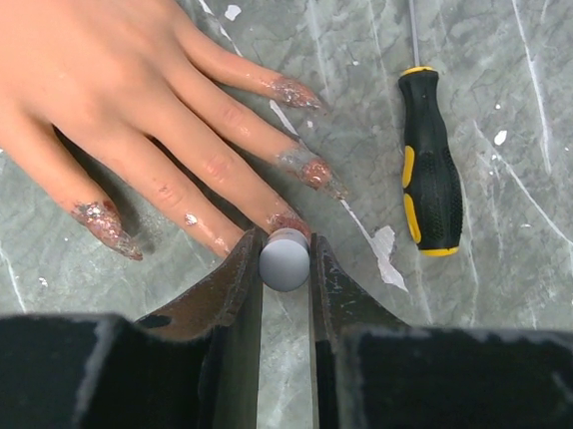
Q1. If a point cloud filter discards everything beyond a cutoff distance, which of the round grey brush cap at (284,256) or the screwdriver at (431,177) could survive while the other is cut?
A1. the round grey brush cap

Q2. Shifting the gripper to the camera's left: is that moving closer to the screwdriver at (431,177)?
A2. no

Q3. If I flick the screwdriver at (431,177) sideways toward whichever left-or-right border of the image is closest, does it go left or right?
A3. right

